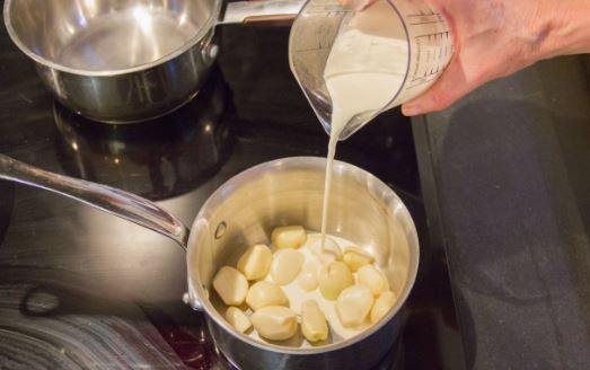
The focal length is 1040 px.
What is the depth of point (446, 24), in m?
0.650
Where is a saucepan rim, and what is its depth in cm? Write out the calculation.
Pixel: (317, 166)
Opposite edges: (186, 258), (416, 238)
Apparent size = √((416 - 186)² + (258 - 238)²) = 231 px
Actual size ≈ 15.0 cm
Depth = focal length · actual size / apparent size = 1040 · 15.0 / 231 = 67.5 cm
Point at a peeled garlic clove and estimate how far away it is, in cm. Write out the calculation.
Pixel: (274, 323)
Opposite edges: (251, 318), (296, 326)
Apparent size = √((296 - 251)² + (326 - 318)²) = 46 px
Actual size ≈ 2.9 cm
Depth = focal length · actual size / apparent size = 1040 · 2.9 / 46 = 65.6 cm
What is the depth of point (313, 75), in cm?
66.1
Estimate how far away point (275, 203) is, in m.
0.720
